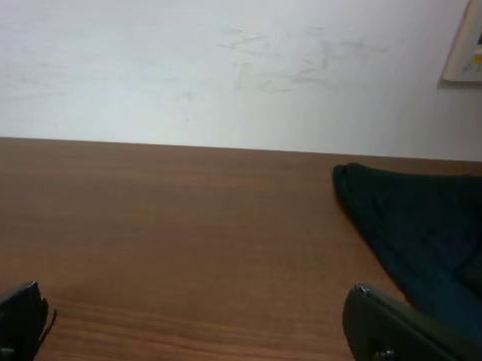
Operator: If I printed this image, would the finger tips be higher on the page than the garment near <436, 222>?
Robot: No.
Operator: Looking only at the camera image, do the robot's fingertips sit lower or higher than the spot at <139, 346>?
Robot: In the camera image, the robot's fingertips appear higher than the spot at <139, 346>.
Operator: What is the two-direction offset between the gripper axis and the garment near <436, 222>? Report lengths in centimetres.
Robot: Move the gripper 29.7 cm to the right and 14.2 cm down.
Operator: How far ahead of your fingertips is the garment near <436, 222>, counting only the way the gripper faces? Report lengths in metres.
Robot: Approx. 0.272 m.
